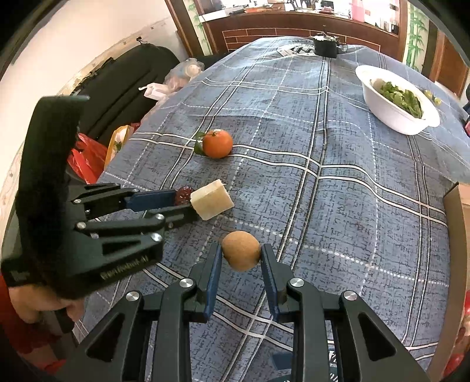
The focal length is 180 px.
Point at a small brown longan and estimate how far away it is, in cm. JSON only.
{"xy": [240, 254], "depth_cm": 11.2}
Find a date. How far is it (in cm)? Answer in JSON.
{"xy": [182, 195], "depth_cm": 17.8}
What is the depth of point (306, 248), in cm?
14.1
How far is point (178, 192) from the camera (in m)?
0.180
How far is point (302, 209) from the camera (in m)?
0.157
